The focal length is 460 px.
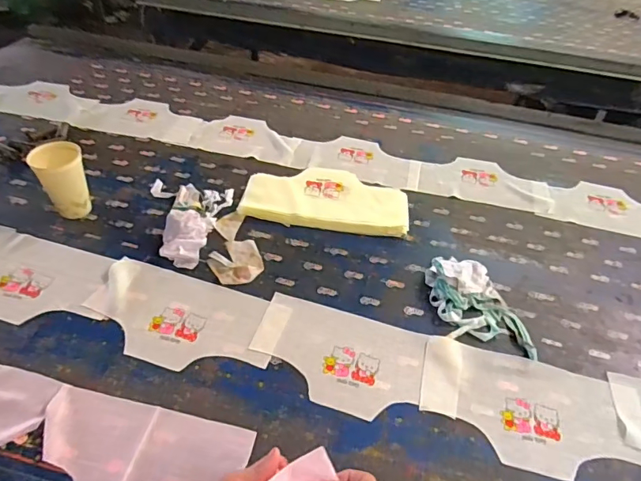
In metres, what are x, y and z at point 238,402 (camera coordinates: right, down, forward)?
(-0.118, 0.231, 0.660)

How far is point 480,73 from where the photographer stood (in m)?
1.782

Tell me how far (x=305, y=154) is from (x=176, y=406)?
650 mm

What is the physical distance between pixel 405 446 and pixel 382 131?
80.4cm

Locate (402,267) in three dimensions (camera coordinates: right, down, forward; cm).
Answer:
(15.4, 5.1, 86.4)

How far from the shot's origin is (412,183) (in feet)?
3.434

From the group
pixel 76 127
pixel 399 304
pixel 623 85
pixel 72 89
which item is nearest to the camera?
pixel 399 304

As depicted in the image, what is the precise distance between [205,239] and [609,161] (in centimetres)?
102.8

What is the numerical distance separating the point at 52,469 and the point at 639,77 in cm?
198.3

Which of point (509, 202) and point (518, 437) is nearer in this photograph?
point (518, 437)

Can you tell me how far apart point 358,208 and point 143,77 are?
80.7 cm

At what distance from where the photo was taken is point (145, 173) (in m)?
1.016

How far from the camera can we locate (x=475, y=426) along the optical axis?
0.654 metres

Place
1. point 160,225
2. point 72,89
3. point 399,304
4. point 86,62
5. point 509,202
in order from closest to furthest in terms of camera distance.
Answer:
1. point 399,304
2. point 160,225
3. point 509,202
4. point 72,89
5. point 86,62

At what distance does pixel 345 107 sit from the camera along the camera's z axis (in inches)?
50.98

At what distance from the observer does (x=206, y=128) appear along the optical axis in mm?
1152

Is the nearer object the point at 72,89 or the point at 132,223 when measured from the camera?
the point at 132,223

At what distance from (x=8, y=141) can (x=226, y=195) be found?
53.4 centimetres

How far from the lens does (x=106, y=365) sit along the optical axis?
678mm

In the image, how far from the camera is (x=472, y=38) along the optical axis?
5.756 ft

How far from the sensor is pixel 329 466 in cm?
47.4

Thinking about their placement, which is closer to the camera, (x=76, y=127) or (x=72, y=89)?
(x=76, y=127)

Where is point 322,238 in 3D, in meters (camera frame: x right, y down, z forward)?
(0.005, -0.004, 0.907)
